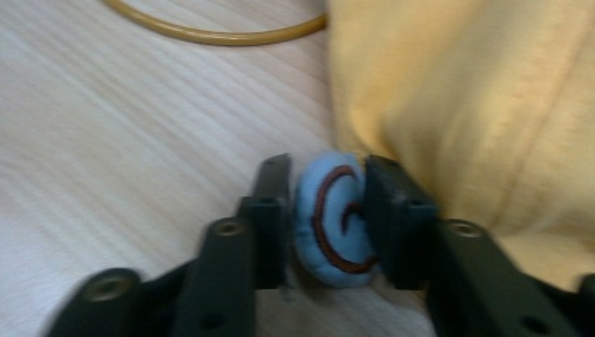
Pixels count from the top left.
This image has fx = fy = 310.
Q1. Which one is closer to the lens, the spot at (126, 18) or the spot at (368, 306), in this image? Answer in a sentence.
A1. Looking at the spot at (126, 18) and the spot at (368, 306), the camera sits closer to the spot at (368, 306).

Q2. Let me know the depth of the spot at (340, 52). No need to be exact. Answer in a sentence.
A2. The range from the camera to the spot at (340, 52) is 5 inches.

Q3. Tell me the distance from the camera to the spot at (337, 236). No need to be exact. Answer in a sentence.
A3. The spot at (337, 236) sits 3 inches from the camera.

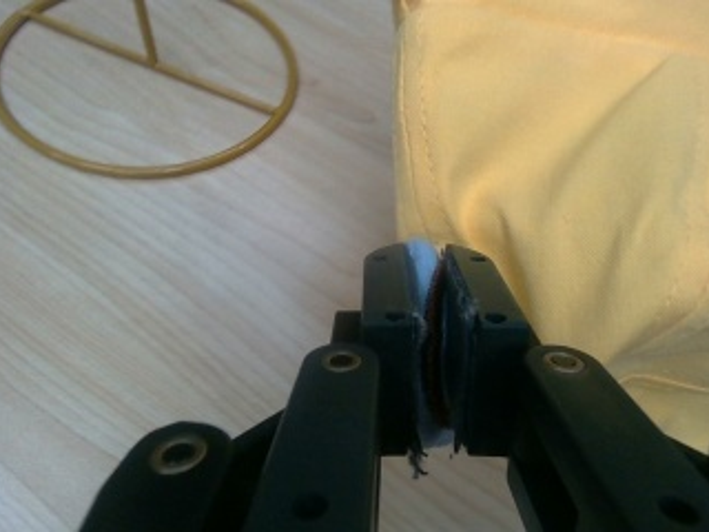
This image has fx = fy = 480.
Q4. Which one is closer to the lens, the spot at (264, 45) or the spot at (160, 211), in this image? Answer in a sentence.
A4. Looking at the spot at (264, 45) and the spot at (160, 211), the camera sits closer to the spot at (160, 211).

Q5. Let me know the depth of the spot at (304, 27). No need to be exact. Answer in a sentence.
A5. The range from the camera to the spot at (304, 27) is 12 inches.

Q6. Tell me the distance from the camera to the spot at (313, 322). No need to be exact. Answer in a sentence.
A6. The spot at (313, 322) sits 9 inches from the camera.

